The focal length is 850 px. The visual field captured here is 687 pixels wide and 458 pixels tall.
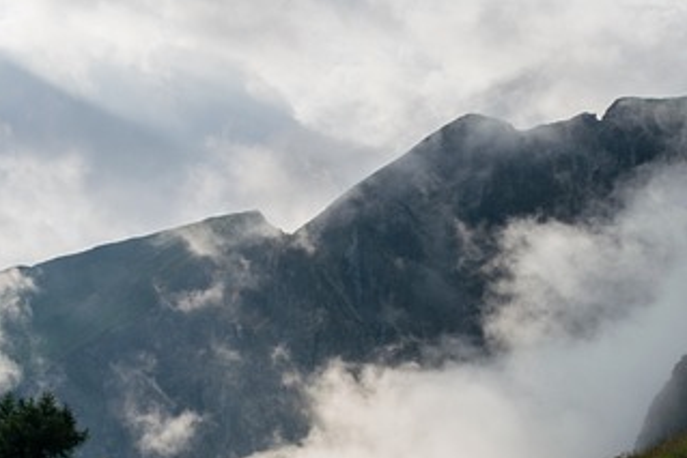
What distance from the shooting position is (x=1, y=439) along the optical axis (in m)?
66.2

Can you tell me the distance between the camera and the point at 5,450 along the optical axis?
6625 centimetres

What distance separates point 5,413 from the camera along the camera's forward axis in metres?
70.5

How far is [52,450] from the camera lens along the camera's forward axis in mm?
67785

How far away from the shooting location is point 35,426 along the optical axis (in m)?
66.9

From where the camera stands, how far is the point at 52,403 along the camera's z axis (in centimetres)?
7144

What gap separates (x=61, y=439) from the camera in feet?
223
